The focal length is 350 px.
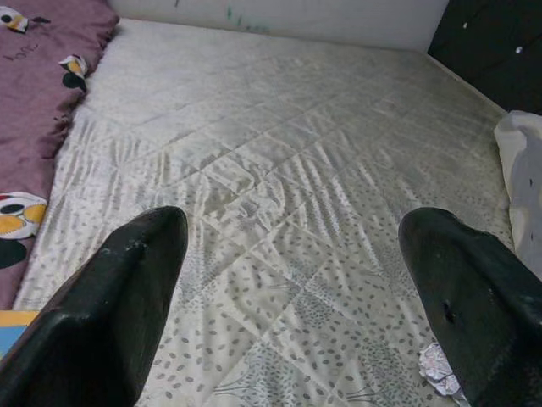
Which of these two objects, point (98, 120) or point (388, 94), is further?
point (388, 94)

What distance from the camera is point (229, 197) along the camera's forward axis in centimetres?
58.4

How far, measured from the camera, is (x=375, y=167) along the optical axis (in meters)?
0.73

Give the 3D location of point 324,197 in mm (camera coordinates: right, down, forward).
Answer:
(93, -14, 625)

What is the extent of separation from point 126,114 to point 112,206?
286 mm

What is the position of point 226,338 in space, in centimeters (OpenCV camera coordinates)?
(-5.5, 15.5, 40.3)

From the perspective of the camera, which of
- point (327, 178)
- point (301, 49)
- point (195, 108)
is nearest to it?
point (327, 178)

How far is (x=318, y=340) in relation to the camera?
0.42 metres

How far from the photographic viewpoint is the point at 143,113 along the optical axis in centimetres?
73.9

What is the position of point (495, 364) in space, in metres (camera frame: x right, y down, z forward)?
(0.040, 0.029, 0.062)

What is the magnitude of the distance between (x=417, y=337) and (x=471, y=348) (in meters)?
0.42

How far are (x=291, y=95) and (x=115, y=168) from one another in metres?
0.52

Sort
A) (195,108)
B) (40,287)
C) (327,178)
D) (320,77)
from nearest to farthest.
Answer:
(40,287), (327,178), (195,108), (320,77)

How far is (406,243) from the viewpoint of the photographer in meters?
0.10

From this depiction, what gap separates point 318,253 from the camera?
0.52 m

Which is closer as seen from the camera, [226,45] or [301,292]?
[301,292]

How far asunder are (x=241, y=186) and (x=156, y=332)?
0.54m

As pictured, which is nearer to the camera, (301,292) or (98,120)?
(301,292)

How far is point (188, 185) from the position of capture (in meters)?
0.59

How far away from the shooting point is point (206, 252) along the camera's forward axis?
49.0 centimetres

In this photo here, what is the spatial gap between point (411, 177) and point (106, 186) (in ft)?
1.93

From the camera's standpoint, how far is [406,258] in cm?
10.1

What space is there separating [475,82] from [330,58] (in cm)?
51.9
